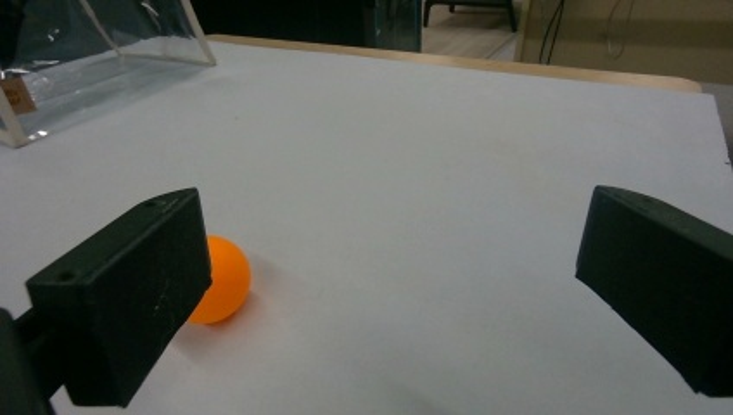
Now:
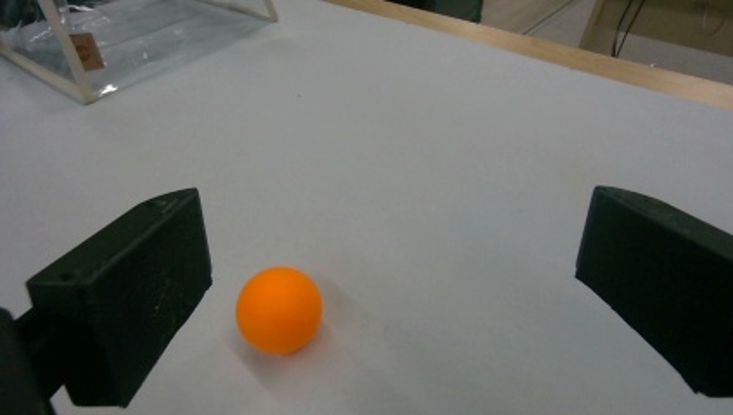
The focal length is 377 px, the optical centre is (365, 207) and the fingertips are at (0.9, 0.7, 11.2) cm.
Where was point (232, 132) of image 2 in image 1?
[170, 152]
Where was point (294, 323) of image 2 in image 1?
[221, 291]
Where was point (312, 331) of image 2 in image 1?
[240, 300]
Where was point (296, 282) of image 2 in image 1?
[224, 252]
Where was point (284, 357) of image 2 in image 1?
[208, 326]
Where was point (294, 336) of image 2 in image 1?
[221, 305]
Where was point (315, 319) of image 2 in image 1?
[244, 289]
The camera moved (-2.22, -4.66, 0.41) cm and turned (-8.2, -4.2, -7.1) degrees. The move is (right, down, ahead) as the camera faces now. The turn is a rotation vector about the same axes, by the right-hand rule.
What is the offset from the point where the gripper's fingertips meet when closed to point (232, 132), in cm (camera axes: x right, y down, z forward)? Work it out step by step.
In image 1: (170, 152)
Lens distortion: small
Corrected for the turn = (170, 152) rotated by (8.2, 4.2, 7.1) degrees = (209, 76)
Parallax in y = 76 - 132 = -56 px
Pixels from centre = 76 - 207 = -131 px
Depth = (focal length * move down - pixels from centre * move ahead) / parallax = (377 * (-4.66) - (-131) * 0.41) / (-56) = (-1756.82 - (-53.71)) / (-56) = -1703.11 / (-56) = 30.4 cm
Right of the camera = (x - centre x) * depth / focal length = (232 - 365) * 30.4 / 377 = -10.7 cm
Down from the camera = (y - centre y) * depth / focal length = (132 - 207) * 30.4 / 377 = -6.0 cm
Offset = (right, down, depth) - fingertips = (-10.7, -6.0, 30.4) - (0.9, 0.7, 11.2) = (-11.6, -6.7, 19.2) cm
Between the fingers? no
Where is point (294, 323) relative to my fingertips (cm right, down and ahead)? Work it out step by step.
In image 1: (221, 291)
Lens distortion: small
Corrected for the turn = (221, 291) rotated by (8.2, 4.2, 7.1) degrees = (249, 219)
Parallax in y = 219 - 323 = -104 px
Pixels from centre = 219 - 207 = 12 px
Depth = (focal length * move down - pixels from centre * move ahead) / parallax = (377 * (-4.66) - 12 * 0.41) / (-104) = (-1756.82 - 4.92) / (-104) = -1761.74 / (-104) = 16.9 cm
Right of the camera = (x - centre x) * depth / focal length = (294 - 365) * 16.9 / 377 = -3.2 cm
Down from the camera = (y - centre y) * depth / focal length = (323 - 207) * 16.9 / 377 = 5.2 cm
Offset = (right, down, depth) - fingertips = (-3.2, 5.2, 16.9) - (0.9, 0.7, 11.2) = (-4.1, 4.5, 5.7) cm
Between the fingers? no
